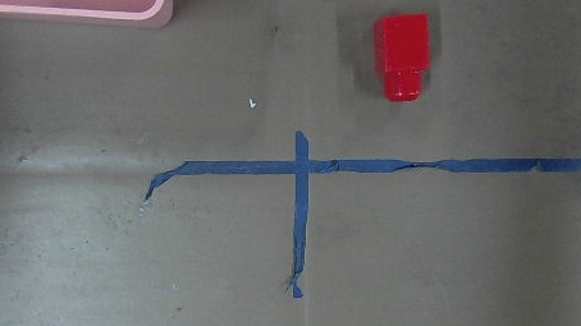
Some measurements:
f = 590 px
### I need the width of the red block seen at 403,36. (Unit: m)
Probably around 0.036 meters.

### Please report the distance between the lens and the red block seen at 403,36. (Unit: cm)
The depth is 40.4 centimeters.

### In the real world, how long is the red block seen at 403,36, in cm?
I'd say 5.9 centimeters.

